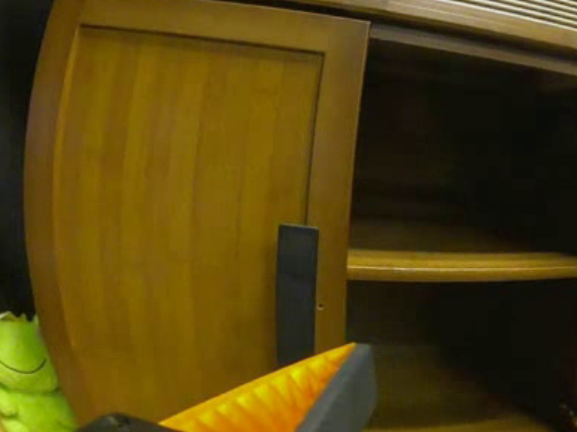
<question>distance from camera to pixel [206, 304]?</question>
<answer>0.41 metres</answer>
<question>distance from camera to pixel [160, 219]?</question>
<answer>0.40 metres</answer>
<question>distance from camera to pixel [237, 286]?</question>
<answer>0.41 metres</answer>
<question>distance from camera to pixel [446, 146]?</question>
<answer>0.74 metres</answer>
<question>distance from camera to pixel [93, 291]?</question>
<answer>0.41 metres</answer>
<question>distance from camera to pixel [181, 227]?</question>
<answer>0.40 metres</answer>
